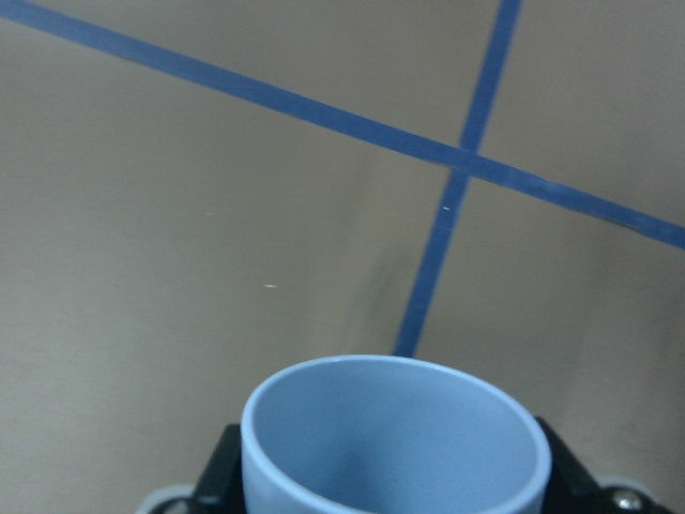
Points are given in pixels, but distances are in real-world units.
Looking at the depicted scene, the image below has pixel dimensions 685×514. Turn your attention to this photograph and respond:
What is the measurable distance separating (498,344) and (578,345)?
38mm

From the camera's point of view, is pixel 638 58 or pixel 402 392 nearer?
pixel 402 392

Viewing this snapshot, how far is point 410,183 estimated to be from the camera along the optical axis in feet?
0.739

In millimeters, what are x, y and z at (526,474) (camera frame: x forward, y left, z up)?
(139, -51, -61)

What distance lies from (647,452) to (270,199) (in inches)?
8.33

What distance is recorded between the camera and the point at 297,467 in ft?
0.508

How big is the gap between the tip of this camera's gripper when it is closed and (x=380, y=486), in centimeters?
1.8

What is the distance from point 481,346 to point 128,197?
17.1 centimetres

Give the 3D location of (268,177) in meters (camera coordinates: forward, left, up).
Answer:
(0.221, 0.034, 0.036)

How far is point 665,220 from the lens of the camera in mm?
233

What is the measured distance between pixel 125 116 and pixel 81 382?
0.387ft

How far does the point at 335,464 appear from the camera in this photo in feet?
0.532

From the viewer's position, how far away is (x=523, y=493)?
5.10 inches

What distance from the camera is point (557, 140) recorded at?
0.230 metres

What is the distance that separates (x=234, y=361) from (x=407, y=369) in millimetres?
87

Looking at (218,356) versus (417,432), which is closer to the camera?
(417,432)

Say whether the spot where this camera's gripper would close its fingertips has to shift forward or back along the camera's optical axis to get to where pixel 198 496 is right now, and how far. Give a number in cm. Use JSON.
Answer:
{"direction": "back", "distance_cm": 4.9}

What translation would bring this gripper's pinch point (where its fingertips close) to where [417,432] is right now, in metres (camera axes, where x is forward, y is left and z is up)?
(0.001, -0.012, 0.002)

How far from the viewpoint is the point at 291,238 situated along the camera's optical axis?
222mm

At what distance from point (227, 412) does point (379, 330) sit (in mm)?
77

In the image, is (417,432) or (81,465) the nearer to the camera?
(417,432)

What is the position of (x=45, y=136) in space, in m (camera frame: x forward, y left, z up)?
(0.215, 0.129, 0.053)

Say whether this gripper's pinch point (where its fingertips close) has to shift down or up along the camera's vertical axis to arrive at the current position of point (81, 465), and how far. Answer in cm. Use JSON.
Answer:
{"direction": "down", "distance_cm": 3.2}

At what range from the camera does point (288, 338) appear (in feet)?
0.728

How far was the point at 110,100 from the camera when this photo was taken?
0.710 feet
